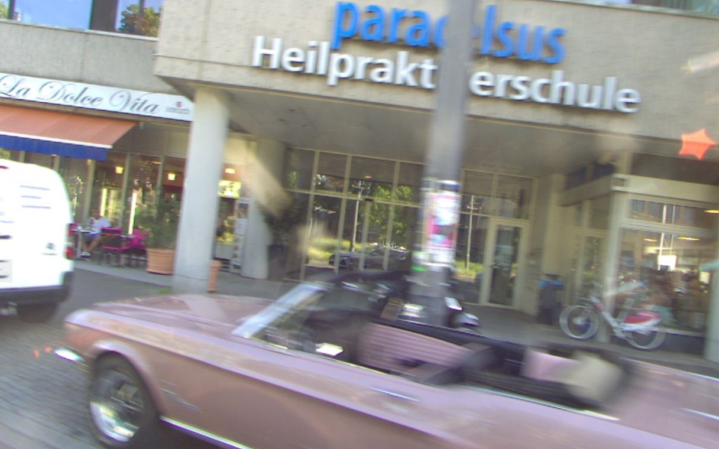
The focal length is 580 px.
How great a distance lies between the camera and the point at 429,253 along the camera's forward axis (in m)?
6.87

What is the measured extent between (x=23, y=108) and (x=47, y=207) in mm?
10145

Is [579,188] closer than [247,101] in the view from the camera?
No

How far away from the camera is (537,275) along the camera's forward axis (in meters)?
14.7

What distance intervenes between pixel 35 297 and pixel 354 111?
5988mm

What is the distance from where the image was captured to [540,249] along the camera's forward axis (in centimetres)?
1449

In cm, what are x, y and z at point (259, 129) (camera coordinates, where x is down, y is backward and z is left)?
(-212, -1371, 229)

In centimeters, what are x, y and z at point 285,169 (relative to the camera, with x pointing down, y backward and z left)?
(-143, -1614, 200)

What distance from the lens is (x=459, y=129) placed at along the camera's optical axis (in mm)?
6918

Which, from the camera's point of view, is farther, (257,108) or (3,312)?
(257,108)

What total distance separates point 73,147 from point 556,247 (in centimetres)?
1168

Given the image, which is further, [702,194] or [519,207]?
[519,207]

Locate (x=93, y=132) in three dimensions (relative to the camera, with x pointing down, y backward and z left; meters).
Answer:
(-2.12, -14.40, 6.37)

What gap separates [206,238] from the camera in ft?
34.1

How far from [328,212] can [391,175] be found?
35.5 feet

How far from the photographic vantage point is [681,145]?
966 cm

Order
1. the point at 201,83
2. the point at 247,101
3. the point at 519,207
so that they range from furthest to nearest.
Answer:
the point at 519,207
the point at 247,101
the point at 201,83

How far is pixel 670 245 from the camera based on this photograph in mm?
28016

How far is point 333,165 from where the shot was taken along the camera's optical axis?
18.4m

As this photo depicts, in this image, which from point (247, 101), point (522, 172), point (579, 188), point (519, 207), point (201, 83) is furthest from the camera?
point (519, 207)

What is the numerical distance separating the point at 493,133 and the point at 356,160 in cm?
582

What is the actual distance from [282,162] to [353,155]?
1.90 meters

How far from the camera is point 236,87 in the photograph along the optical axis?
10114mm
